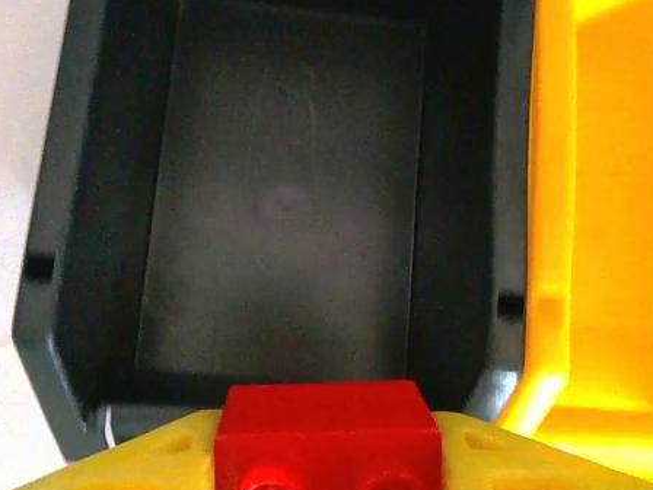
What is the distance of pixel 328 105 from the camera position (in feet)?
0.725

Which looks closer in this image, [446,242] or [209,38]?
[446,242]

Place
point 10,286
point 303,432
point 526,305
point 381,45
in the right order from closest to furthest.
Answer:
point 303,432 → point 526,305 → point 10,286 → point 381,45

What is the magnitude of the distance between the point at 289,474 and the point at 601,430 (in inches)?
5.40

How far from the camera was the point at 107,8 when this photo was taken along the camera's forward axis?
0.141m

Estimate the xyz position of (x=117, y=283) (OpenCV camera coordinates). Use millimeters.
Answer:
(-64, 12, 174)

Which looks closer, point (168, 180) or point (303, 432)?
point (303, 432)

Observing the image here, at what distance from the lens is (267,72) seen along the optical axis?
22.0 centimetres

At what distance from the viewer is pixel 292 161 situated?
0.217 m

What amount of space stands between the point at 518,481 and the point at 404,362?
14.2cm

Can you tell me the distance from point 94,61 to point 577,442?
0.172 m

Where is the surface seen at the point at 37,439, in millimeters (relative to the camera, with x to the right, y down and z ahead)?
(-101, 68, 199)

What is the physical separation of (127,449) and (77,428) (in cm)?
9.0

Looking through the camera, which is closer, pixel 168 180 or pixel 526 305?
pixel 526 305

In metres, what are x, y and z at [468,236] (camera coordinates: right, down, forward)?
(0.039, -0.002, 0.159)

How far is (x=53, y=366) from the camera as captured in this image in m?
0.137

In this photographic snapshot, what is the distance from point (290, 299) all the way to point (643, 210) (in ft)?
0.474

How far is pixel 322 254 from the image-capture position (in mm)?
214

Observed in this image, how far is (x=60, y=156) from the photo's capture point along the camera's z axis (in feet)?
0.442

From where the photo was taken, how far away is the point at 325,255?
214mm

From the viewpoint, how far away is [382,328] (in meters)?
0.213

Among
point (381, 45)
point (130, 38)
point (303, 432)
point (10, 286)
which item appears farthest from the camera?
point (381, 45)

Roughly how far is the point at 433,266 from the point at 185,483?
0.437 feet
